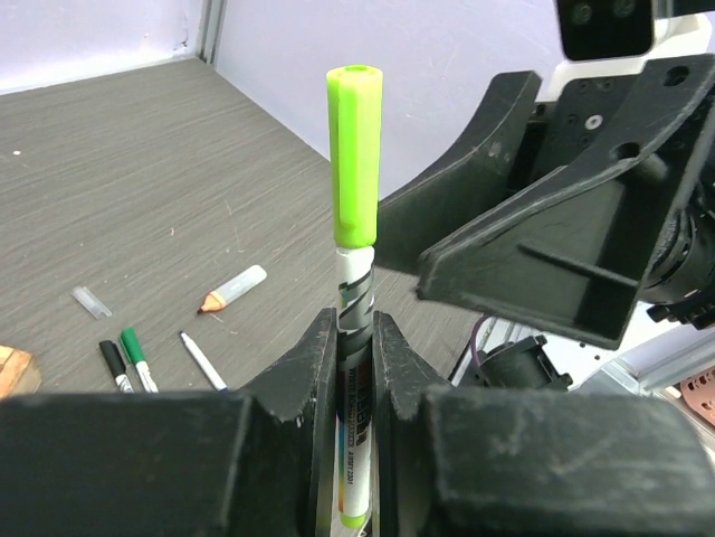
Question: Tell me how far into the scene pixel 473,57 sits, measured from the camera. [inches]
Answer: Estimated at 25 inches.

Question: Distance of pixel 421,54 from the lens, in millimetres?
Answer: Looks like 670 millimetres.

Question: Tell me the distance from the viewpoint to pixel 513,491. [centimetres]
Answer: About 3 centimetres from the camera.

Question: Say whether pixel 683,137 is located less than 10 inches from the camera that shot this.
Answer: Yep.

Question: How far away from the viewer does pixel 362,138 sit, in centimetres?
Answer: Close to 10 centimetres.

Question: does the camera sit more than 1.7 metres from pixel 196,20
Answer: Nope.

